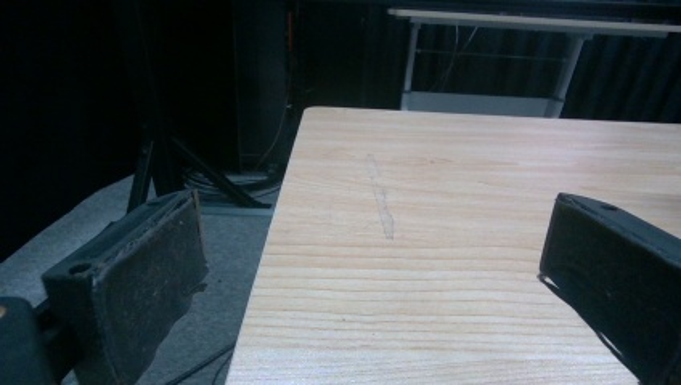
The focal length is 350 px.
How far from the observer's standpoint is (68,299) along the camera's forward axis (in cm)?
5.6

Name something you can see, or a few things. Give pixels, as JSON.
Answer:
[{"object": "faint scuff", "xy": [383, 206]}]
